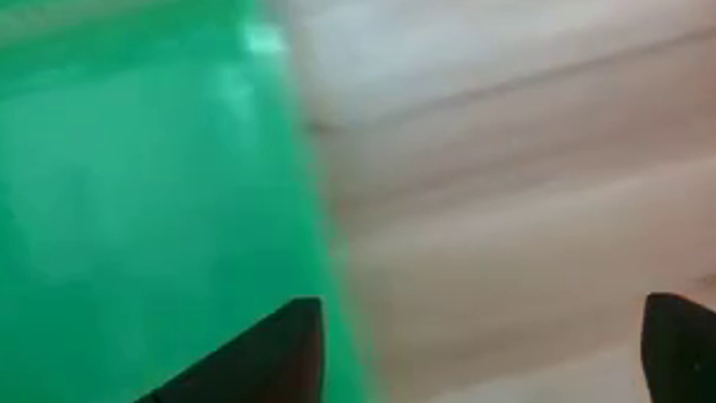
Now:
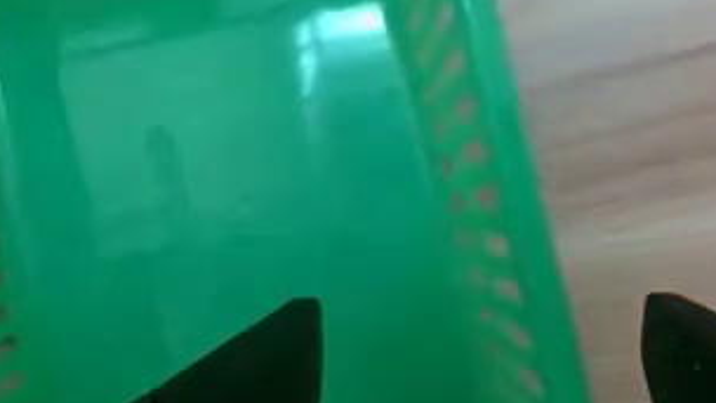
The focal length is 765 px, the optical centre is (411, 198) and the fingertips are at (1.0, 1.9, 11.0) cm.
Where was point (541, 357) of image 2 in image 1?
[336, 341]
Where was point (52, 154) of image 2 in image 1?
out of view
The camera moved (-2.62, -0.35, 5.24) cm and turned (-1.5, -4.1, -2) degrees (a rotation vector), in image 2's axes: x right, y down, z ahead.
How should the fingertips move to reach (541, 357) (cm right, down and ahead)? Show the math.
Match in image 1: (336, 341)
Lens distortion: small
Corrected for the turn = (336, 341) rotated by (1.5, 4.1, 2) degrees = (387, 318)
Shift in x = 387 - 541 = -154 px
Pixels from centre = 387 - 411 = -24 px
Depth = (focal length * move right - pixels from centre * move ahead) / shift = (765 * (-2.62) - (-24) * 5.24) / (-154) = (-2004.3 - (-125.76)) / (-154) = -1878.54 / (-154) = 12.2 cm
Right of the camera = (x - centre x) * depth / focal length = (541 - 411) * 12.2 / 765 = 2.1 cm
Down from the camera = (y - centre y) * depth / focal length = (357 - 198) * 12.2 / 765 = 2.5 cm
Offset = (right, down, depth) - fingertips = (2.1, 2.5, 12.2) - (1.0, 1.9, 11.0) = (1.1, 0.6, 1.2) cm
Between the fingers? maybe
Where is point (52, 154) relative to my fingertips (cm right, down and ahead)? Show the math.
Match in image 1: out of view, so can't triangulate
Depth ~ 17.8 cm
Right of the camera = (x - centre x) * depth / focal length = (52 - 411) * 17.8 / 765 = -8.4 cm
Down from the camera = (y - centre y) * depth / focal length = (154 - 198) * 17.8 / 765 = -1.0 cm
Offset = (right, down, depth) - fingertips = (-8.4, -1.0, 17.8) - (1.0, 1.9, 11.0) = (-9.4, -2.9, 6.8) cm
Between the fingers? no
